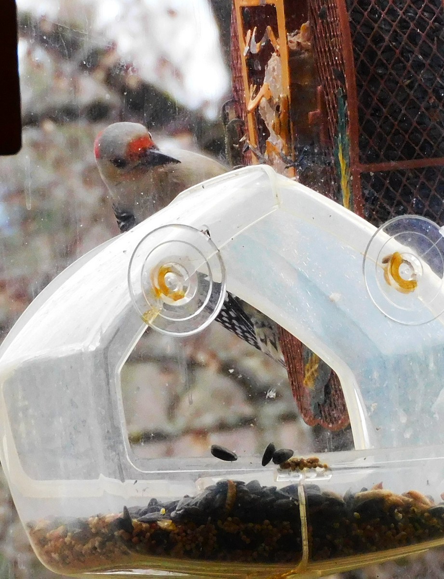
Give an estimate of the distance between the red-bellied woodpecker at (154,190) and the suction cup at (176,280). 113 millimetres.
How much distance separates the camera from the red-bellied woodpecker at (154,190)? 627 millimetres.
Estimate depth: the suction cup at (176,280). 529 millimetres.
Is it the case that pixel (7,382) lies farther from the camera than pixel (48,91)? Nope.
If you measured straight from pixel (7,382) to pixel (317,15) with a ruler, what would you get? 275 millimetres.
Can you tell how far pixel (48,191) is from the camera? 621 millimetres.
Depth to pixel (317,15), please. 627 millimetres.
